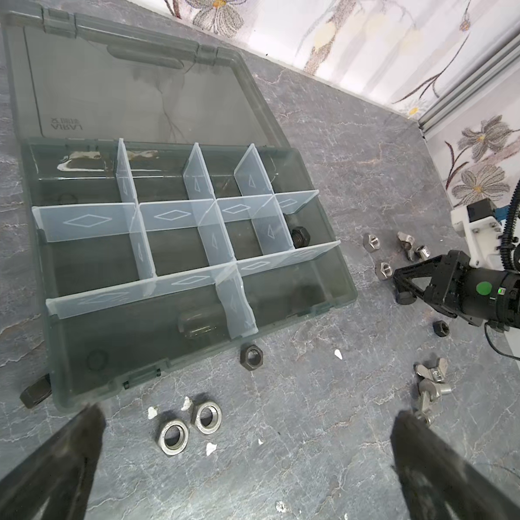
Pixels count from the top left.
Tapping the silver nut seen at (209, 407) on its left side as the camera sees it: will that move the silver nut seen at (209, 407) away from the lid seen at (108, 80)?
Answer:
yes
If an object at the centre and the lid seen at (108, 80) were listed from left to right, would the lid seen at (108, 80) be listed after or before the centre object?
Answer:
before
